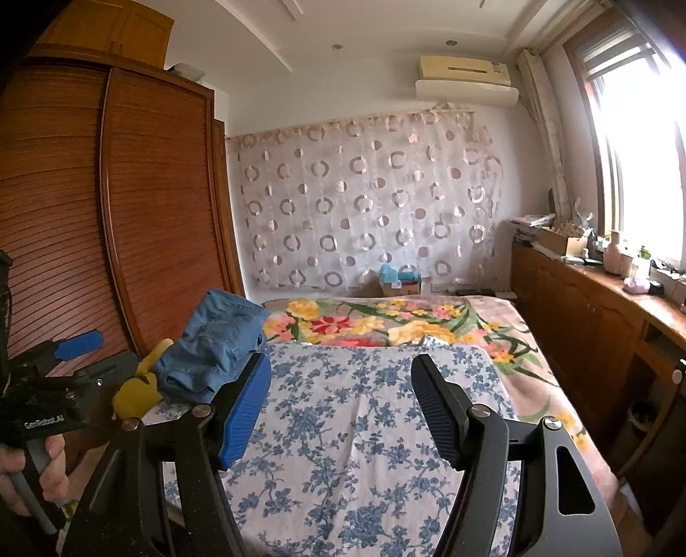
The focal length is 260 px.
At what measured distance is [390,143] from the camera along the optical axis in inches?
74.56

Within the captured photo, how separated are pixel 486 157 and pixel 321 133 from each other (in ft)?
4.73

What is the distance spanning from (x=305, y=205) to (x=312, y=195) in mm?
117

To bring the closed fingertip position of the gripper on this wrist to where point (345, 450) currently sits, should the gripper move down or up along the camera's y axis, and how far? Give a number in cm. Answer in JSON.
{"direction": "down", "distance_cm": 21.7}

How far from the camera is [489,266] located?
2045 mm

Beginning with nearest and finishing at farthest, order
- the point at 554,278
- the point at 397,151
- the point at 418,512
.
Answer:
the point at 418,512, the point at 554,278, the point at 397,151

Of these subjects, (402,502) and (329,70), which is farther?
(329,70)

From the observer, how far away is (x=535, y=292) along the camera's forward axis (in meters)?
1.69

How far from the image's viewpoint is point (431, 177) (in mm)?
1927

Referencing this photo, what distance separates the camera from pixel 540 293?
1612mm

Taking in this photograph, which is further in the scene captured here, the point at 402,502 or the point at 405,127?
the point at 405,127

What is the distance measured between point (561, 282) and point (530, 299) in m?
0.45

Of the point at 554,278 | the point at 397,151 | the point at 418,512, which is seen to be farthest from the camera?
the point at 397,151

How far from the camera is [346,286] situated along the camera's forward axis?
2432 mm

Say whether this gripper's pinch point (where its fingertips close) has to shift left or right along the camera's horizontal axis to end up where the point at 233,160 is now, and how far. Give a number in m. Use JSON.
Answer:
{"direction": "left", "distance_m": 1.032}

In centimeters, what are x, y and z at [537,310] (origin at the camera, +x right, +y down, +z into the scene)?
(158.5, 12.3, 164.8)

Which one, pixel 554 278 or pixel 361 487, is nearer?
pixel 361 487

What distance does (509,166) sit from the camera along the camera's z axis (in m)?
1.71

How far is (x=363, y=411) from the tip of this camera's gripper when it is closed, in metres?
0.38

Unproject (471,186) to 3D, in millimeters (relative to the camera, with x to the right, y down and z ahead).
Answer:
(1123, -917, 1862)

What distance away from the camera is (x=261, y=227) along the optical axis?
238.5cm

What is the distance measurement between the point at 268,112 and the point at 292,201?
36.71 inches

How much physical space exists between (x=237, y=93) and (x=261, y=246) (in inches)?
65.62

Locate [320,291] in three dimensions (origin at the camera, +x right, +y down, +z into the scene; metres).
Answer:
(-0.169, -0.032, 2.508)

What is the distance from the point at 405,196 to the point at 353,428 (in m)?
2.00

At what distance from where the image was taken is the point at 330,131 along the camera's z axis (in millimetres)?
1949

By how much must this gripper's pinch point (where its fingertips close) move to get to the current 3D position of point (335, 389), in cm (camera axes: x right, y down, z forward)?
(-0.7, 16.1, 39.5)
